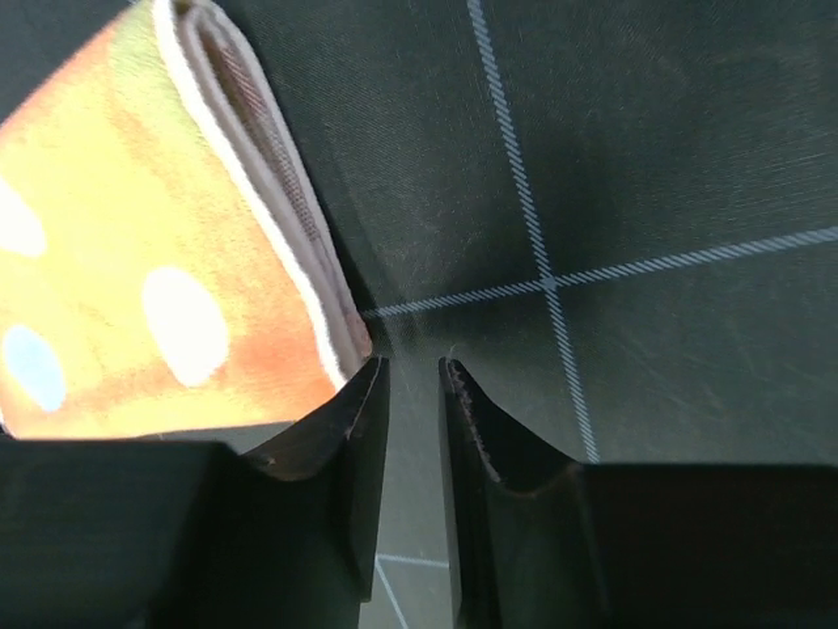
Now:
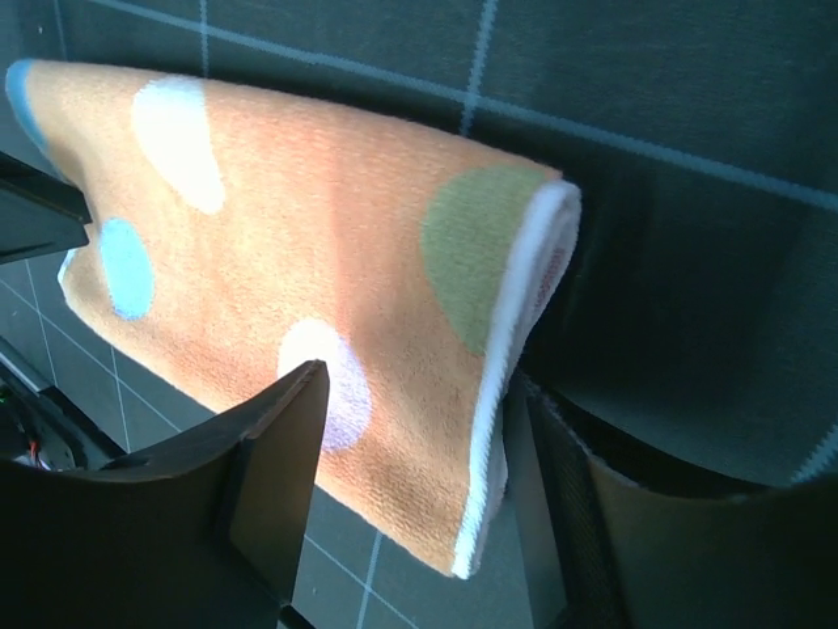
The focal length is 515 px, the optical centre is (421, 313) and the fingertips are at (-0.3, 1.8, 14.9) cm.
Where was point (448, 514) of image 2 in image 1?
[303, 340]
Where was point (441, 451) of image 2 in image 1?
[277, 285]
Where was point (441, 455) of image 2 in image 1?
[275, 290]
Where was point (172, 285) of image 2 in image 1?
[68, 347]
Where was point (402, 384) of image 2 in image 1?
[218, 253]
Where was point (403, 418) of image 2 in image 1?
[239, 289]
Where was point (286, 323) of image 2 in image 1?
[138, 296]
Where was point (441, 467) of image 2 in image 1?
[281, 302]
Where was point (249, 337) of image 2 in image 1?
[128, 337]
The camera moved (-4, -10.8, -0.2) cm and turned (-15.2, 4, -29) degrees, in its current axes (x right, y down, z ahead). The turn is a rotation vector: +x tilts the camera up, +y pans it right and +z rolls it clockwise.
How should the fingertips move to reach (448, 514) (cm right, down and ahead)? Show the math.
Same point in image 1: (303, 340)
Lens distortion: small
Corrected for the turn = (303, 340) rotated by (15.2, -4, 29) degrees = (298, 132)
Disparity in y = 132 - 514 = -382 px
Pixels from centre = 132 - 313 = -181 px
Depth = (focal length * move down - pixels from centre * move ahead) / disparity = (515 * (-10.8) - (-181) * (-0.2)) / (-382) = (-5562 - 36.2) / (-382) = -5598.2 / (-382) = 14.7 cm
Right of the camera = (x - centre x) * depth / focal length = (448 - 421) * 14.7 / 515 = 0.8 cm
Down from the camera = (y - centre y) * depth / focal length = (514 - 313) * 14.7 / 515 = 5.7 cm
Offset = (right, down, depth) - fingertips = (0.8, 5.7, 14.7) - (-0.3, 1.8, 14.9) = (1.1, 3.9, -0.2) cm
Between the fingers? no
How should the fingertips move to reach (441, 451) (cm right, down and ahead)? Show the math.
Same point in image 1: (277, 285)
Lens distortion: small
Corrected for the turn = (277, 285) rotated by (15.2, -4, 29) degrees = (298, 62)
Disparity in y = 62 - 451 = -389 px
Pixels from centre = 62 - 313 = -251 px
Depth = (focal length * move down - pixels from centre * move ahead) / disparity = (515 * (-10.8) - (-251) * (-0.2)) / (-389) = (-5562 - 50.2) / (-389) = -5612.2 / (-389) = 14.4 cm
Right of the camera = (x - centre x) * depth / focal length = (441 - 421) * 14.4 / 515 = 0.6 cm
Down from the camera = (y - centre y) * depth / focal length = (451 - 313) * 14.4 / 515 = 3.9 cm
Offset = (right, down, depth) - fingertips = (0.6, 3.9, 14.4) - (-0.3, 1.8, 14.9) = (0.9, 2.1, -0.5) cm
Between the fingers? yes
